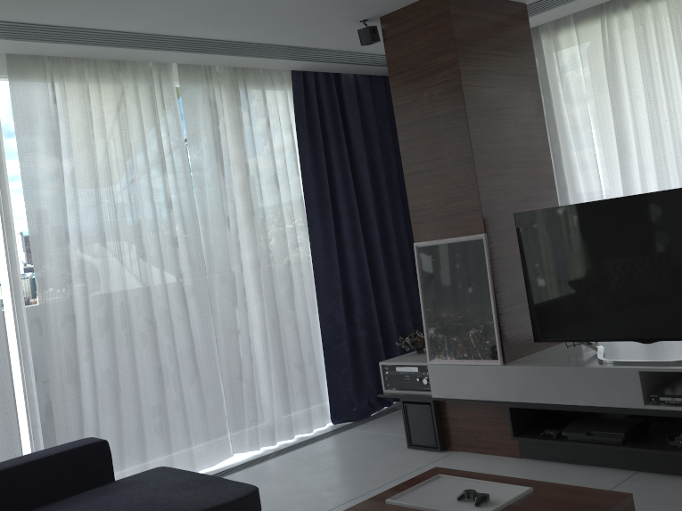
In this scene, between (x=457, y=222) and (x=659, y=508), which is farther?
(x=457, y=222)

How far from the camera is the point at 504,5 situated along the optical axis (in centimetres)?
462

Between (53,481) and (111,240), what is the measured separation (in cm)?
148

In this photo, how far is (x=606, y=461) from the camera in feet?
12.9

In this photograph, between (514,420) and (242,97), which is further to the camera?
(242,97)

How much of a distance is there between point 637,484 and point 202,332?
8.54 feet

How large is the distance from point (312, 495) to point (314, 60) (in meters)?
2.88

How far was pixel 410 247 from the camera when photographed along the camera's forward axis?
6416 mm

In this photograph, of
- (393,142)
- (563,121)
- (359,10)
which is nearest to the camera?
(359,10)

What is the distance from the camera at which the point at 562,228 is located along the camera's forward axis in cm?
410

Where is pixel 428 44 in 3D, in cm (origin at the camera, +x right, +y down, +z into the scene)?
(49, -118, 437)

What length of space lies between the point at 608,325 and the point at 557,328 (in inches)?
11.1

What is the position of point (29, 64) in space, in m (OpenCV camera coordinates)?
(-1.75, -1.07, 4.30)

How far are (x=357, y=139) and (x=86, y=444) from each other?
3199 millimetres

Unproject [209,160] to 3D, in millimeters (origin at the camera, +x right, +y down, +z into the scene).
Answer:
(-867, -624, 5117)

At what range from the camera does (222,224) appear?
5.09 meters

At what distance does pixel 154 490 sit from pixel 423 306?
6.10 ft

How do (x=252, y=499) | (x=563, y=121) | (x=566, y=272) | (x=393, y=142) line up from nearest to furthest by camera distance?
(x=252, y=499)
(x=566, y=272)
(x=563, y=121)
(x=393, y=142)

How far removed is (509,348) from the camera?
4305mm

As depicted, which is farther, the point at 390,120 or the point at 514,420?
the point at 390,120

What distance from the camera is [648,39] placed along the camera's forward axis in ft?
16.5

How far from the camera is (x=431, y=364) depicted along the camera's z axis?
458 centimetres

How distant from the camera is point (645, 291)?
3837mm
